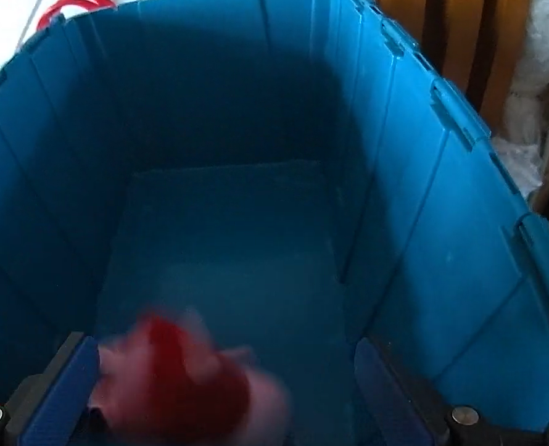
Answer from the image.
<question>the depth at pixel 127,160?
(a) 0.347 metres
(b) 0.205 metres
(c) 0.992 metres
(d) 0.587 metres</question>
<answer>(d)</answer>
<question>the depth at pixel 420,81?
(a) 0.063 metres
(b) 0.124 metres
(c) 0.032 metres
(d) 0.244 metres</question>
<answer>(d)</answer>
<question>the depth at pixel 31,416?
(a) 0.063 metres
(b) 0.093 metres
(c) 0.136 metres
(d) 0.043 metres</question>
<answer>(a)</answer>
<question>the depth at pixel 404,53?
(a) 1.032 metres
(b) 0.134 metres
(c) 0.523 metres
(d) 0.265 metres</question>
<answer>(d)</answer>
